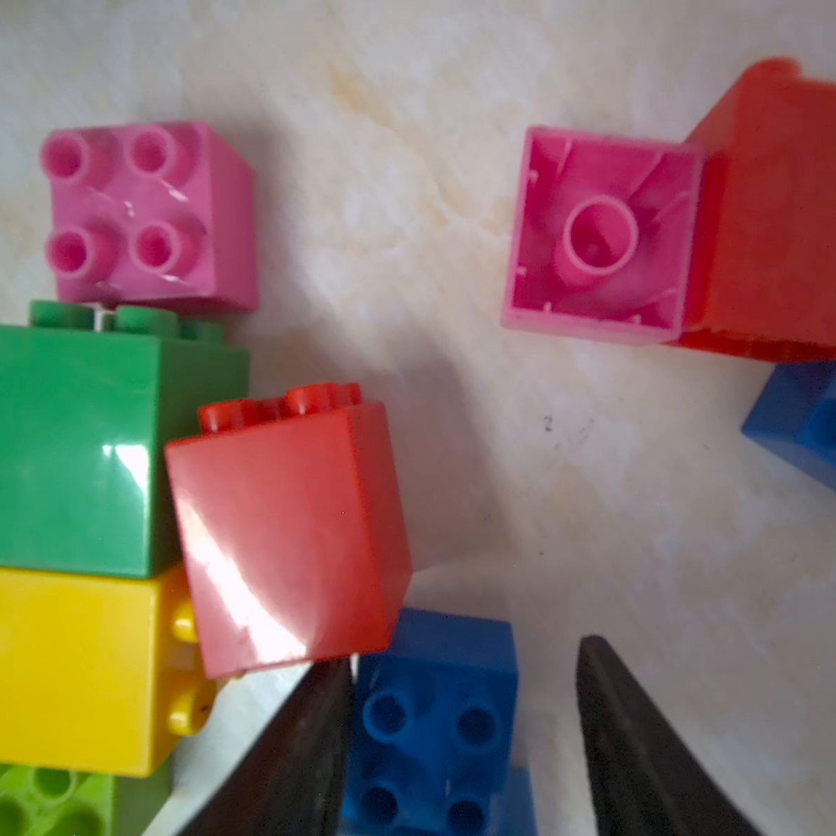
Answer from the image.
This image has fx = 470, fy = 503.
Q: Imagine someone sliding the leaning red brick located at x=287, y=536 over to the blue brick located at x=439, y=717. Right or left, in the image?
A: Right.
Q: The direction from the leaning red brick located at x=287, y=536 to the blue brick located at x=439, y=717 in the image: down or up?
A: Down.
